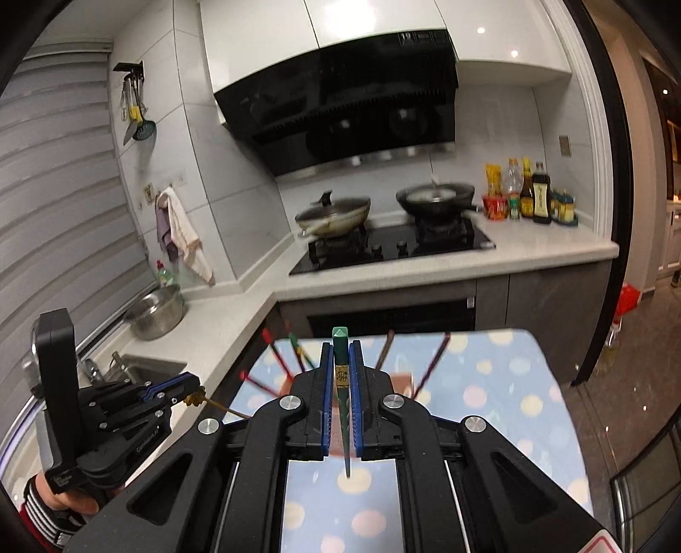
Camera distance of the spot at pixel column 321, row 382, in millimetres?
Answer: 91 millimetres
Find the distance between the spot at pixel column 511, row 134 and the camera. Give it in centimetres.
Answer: 94.3 centimetres
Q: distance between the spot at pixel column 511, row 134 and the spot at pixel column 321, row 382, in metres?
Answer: 1.431 metres
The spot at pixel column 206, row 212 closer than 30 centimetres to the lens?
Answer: No
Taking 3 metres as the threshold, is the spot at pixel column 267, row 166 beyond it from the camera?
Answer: No
